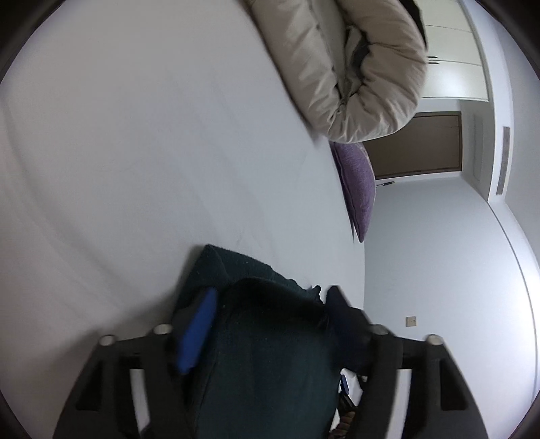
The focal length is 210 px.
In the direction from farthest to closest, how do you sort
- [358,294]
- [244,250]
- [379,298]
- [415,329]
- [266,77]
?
[379,298]
[415,329]
[358,294]
[266,77]
[244,250]

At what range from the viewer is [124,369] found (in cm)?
5.1

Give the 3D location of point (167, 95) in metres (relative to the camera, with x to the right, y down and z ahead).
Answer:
(-0.074, -0.098, 0.112)

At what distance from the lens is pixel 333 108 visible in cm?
34.5

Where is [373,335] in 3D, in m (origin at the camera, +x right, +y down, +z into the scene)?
(0.043, 0.044, 0.070)

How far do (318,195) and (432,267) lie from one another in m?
1.755

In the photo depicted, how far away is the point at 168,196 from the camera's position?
0.116m

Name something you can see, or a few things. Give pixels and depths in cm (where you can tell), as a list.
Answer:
- white bed sheet (135,152): 9.5 cm
- dark teal knitted garment (267,355)

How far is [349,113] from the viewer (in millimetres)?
346

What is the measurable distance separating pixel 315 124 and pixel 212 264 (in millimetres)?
370

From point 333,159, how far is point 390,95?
0.342 m

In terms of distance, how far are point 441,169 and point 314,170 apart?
2.730m

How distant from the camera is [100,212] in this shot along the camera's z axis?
0.251 ft

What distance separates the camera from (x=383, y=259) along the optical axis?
1.762 meters

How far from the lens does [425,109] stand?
162.3 cm

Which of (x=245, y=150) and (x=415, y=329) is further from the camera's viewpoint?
(x=415, y=329)

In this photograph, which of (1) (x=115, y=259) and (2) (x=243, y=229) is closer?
(1) (x=115, y=259)

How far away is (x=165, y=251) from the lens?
11.2cm
